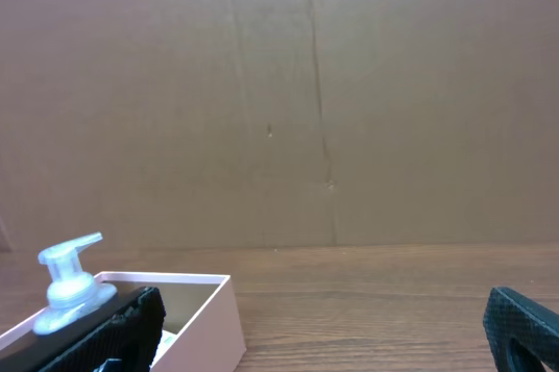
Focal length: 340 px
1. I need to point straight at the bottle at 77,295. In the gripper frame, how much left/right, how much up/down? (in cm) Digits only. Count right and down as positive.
[-25.6, 18.3]
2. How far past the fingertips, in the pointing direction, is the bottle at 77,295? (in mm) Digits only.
199
